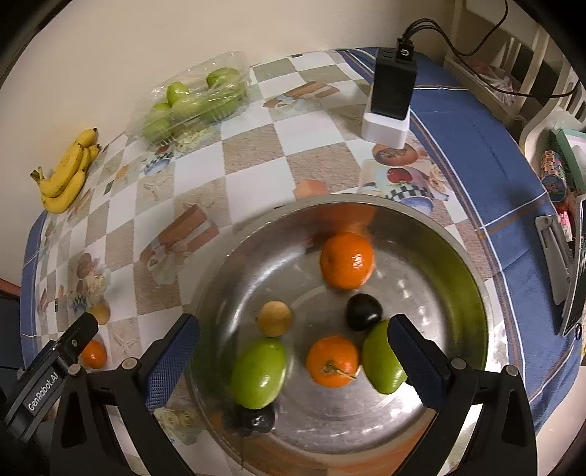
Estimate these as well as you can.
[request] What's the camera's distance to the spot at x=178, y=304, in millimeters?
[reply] 191
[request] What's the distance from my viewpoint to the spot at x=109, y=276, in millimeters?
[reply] 216
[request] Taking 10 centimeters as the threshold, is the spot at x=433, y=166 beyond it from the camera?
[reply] Yep.
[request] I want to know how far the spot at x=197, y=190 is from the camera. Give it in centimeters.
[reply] 22.5
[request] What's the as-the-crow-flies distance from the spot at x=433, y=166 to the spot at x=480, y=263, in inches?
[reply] 4.4
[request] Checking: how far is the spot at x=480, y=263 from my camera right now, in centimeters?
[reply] 15.5
